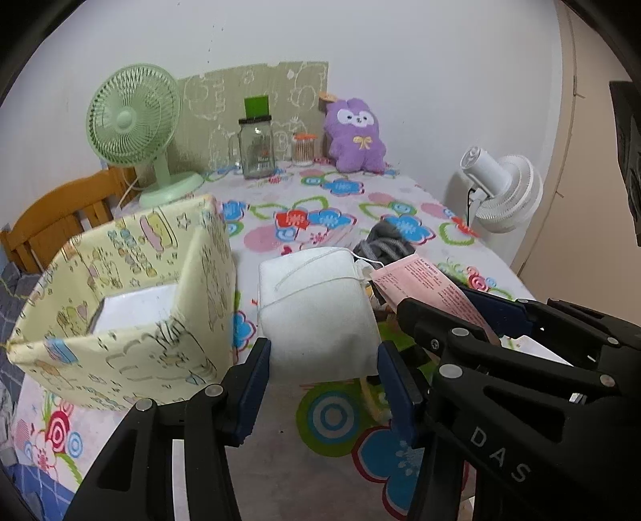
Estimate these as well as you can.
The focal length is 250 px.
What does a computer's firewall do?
It filters network traffic

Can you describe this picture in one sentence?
Black gripper jaws reach over a table with a colourful floral cover, which holds a white pouch, a cartoon-print box, two fans, jars and a purple plush toy.

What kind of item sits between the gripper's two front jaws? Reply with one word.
Pouch

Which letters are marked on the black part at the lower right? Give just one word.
DAS

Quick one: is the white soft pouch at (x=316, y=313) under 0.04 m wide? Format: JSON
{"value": false}

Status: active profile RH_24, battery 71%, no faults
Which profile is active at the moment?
Profile RH_24

